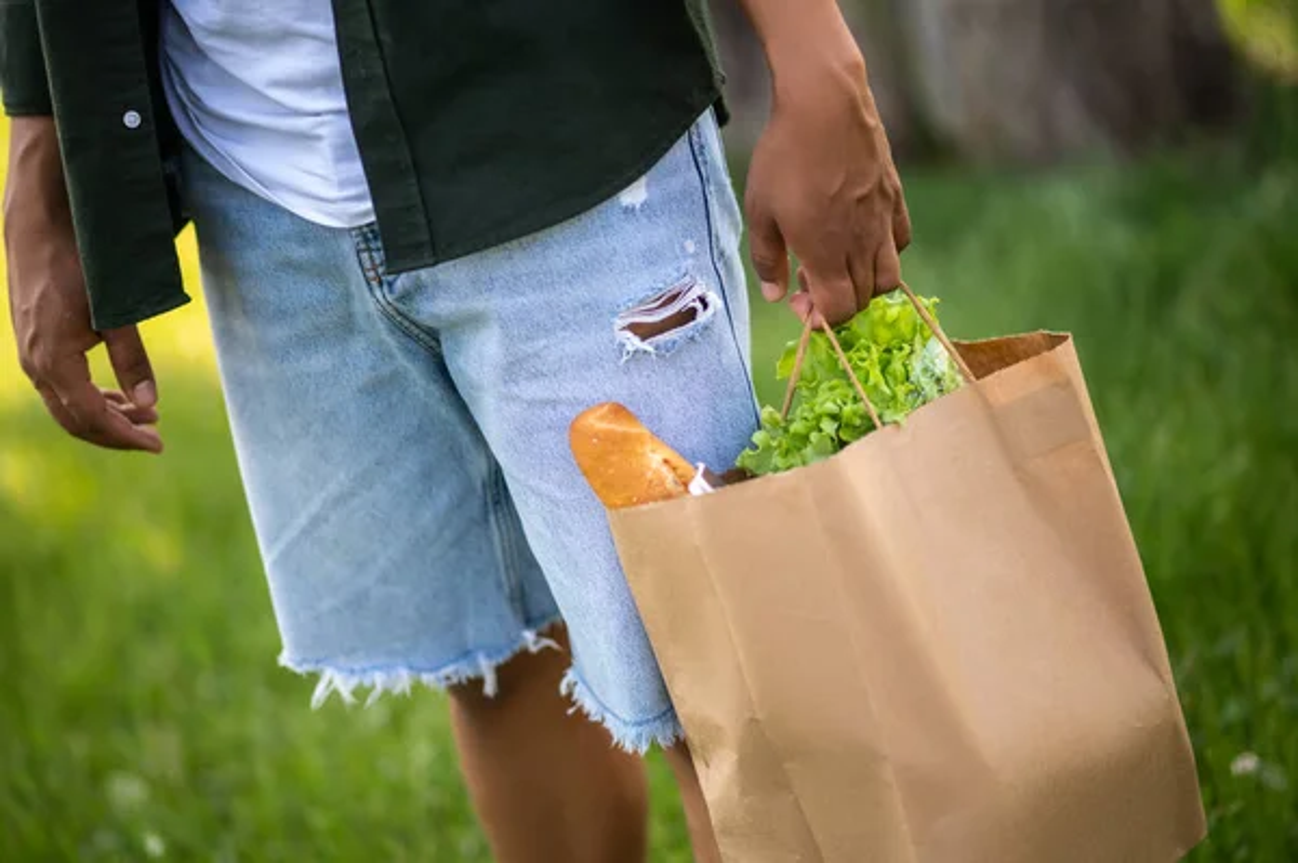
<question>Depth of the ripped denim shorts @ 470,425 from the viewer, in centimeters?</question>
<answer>around 170 centimetres</answer>
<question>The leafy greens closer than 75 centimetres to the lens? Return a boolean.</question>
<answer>false</answer>
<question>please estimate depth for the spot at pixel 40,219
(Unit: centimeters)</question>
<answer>around 170 centimetres</answer>
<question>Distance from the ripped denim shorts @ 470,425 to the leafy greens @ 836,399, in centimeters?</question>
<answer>around 30 centimetres</answer>
